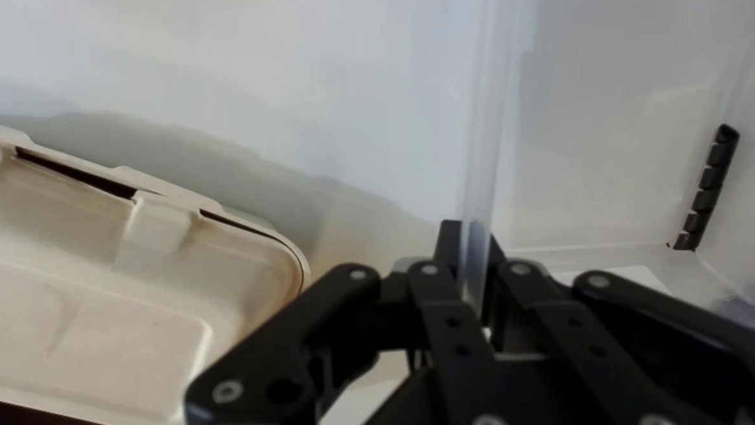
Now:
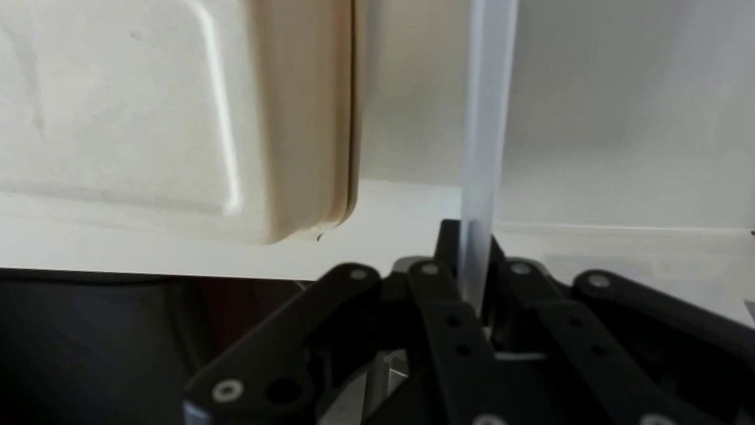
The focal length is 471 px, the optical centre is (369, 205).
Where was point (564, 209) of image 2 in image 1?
hidden
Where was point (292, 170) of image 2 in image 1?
hidden
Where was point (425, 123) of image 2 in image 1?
hidden
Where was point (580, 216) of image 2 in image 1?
hidden
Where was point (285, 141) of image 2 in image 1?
hidden
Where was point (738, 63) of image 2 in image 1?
hidden
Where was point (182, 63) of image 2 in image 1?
[181, 342]
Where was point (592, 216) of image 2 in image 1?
hidden
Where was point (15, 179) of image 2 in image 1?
[3, 375]
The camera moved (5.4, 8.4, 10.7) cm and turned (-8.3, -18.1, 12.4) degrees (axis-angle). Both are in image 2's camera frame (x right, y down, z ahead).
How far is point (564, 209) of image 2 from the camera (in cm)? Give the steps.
Match in image 1: hidden, so can't triangulate
Depth by eye ≈ 25.2 cm
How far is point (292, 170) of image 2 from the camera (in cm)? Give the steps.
Match in image 1: hidden, so can't triangulate
Depth by eye ≈ 17.0 cm
